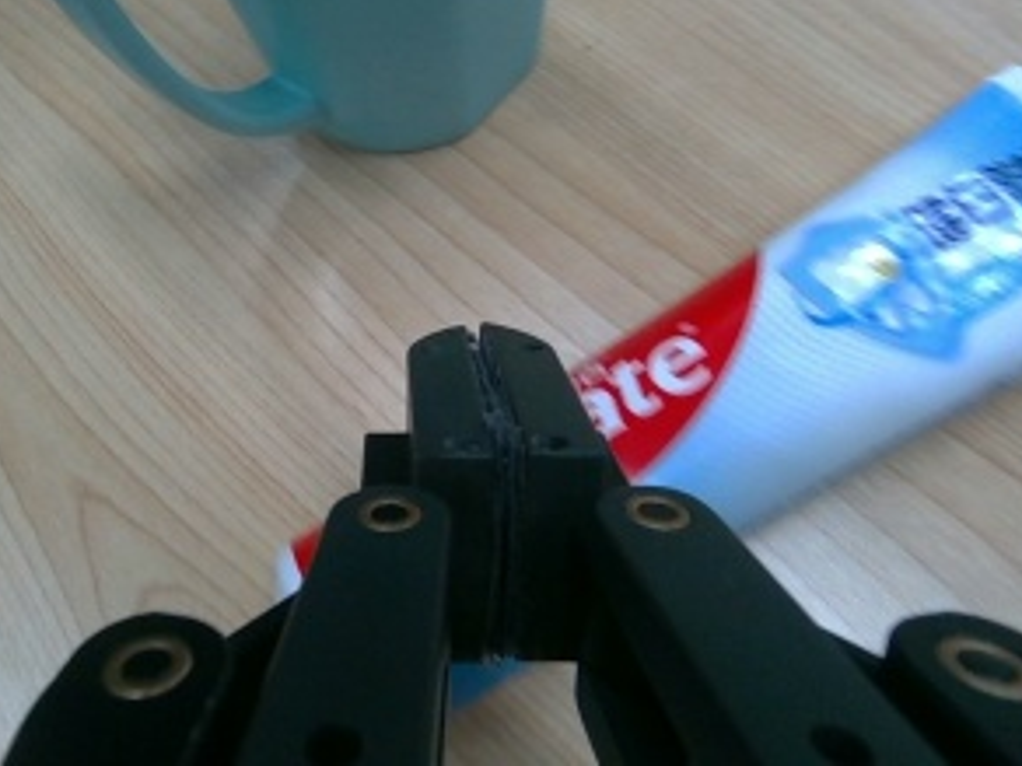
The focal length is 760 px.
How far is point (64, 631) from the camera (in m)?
0.158
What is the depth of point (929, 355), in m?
0.130
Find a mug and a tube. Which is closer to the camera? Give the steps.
Mug: pixel (369, 33), depth ≈ 15.7 cm
Tube: pixel (876, 309), depth ≈ 13.3 cm
Comparison: 13.3 < 15.7
Answer: tube
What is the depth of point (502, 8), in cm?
17.0
